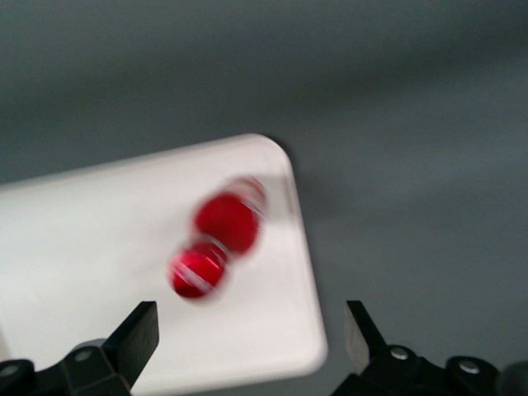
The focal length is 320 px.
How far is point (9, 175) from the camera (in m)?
0.31
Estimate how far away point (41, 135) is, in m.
0.31
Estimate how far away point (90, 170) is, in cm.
31.3
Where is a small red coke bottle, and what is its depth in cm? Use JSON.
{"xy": [226, 222], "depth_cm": 20.6}
